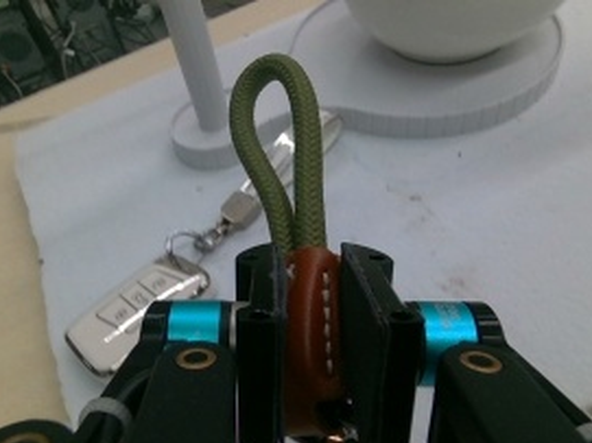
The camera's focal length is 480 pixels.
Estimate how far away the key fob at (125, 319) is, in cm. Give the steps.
True span ≈ 6.4 cm
Opposite edges: (82, 358), (189, 262)
Apparent span = √((189 − 82)² + (358 − 262)²) = 144 px
Distance from the camera = focal length × true span / apparent span = 480 × 6.4 / 144 = 21.3 cm
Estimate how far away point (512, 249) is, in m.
0.220
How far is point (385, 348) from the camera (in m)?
0.077
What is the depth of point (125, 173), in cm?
29.6
